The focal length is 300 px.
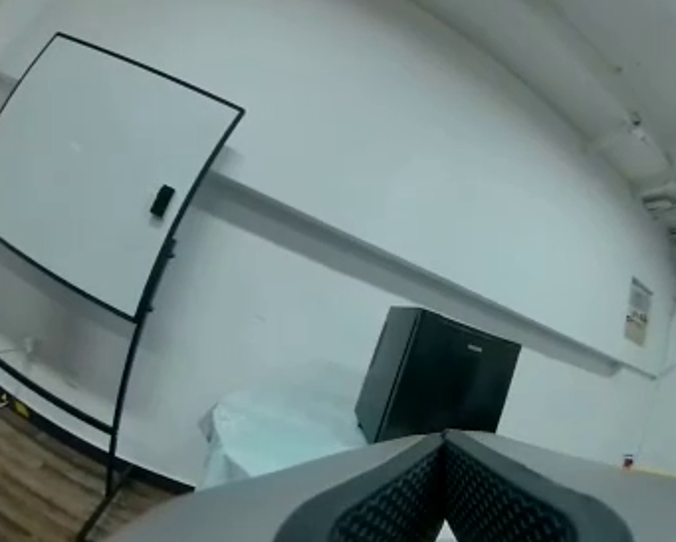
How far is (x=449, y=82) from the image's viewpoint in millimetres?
1540

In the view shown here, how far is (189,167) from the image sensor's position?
114.3 centimetres

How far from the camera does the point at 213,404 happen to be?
53.24 inches

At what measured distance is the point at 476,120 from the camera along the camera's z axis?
154.3 centimetres

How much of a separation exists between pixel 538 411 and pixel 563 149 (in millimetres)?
1909

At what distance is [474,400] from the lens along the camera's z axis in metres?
0.842

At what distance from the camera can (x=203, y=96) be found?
3.843ft

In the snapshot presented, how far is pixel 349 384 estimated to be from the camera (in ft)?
4.700

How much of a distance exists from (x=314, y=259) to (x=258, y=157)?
515mm

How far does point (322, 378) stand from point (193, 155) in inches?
42.41

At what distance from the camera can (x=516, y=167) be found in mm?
1554

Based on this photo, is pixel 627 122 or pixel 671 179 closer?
pixel 627 122

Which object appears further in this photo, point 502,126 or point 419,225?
point 502,126

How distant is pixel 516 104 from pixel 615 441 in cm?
295.0

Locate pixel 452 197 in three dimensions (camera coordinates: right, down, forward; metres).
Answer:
(0.578, -0.395, 1.461)

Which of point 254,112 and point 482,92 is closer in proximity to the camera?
point 254,112

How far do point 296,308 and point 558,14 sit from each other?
2345mm

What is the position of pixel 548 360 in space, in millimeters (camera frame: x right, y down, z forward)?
(1352, 610, 1588)

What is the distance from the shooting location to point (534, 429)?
1.517 metres

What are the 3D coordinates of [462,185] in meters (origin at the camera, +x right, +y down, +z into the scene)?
(0.643, -0.472, 1.478)

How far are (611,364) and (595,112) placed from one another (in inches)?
81.07
